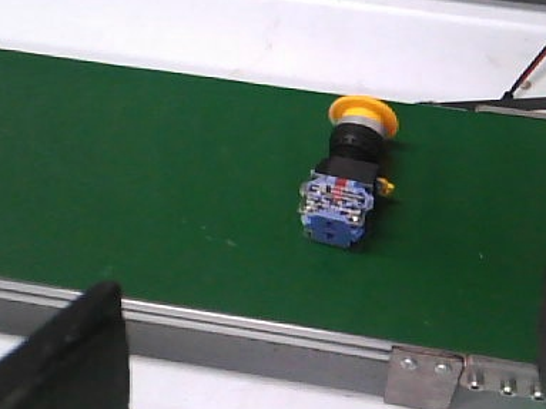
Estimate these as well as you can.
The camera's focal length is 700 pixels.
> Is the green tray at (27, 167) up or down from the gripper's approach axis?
down
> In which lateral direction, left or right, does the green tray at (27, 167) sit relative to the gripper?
left
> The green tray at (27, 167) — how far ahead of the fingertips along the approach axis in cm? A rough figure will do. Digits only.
25
